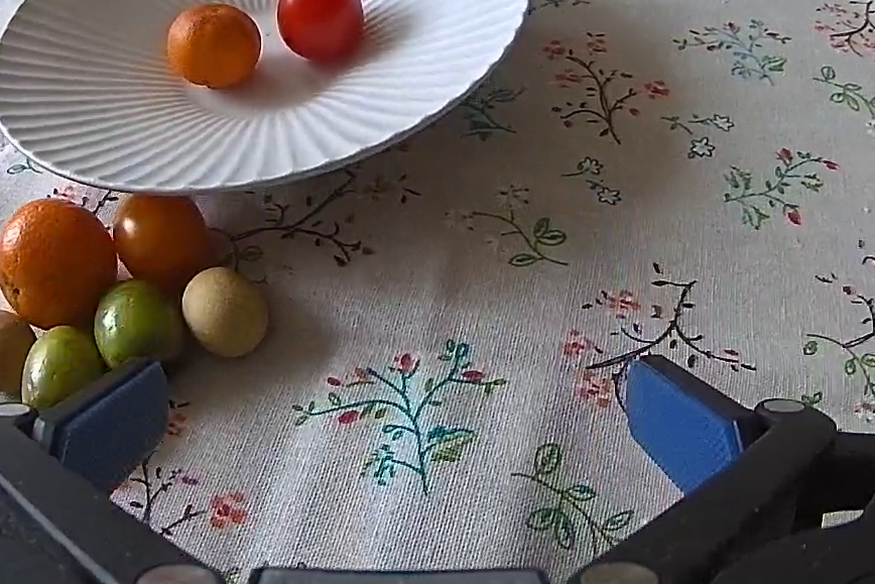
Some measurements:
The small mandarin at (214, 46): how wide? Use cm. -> Approximately 3.7 cm
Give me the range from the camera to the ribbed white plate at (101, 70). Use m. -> Approximately 0.279 m
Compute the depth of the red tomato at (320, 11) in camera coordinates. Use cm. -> Approximately 27.4 cm
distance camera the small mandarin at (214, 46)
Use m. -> Approximately 0.272 m
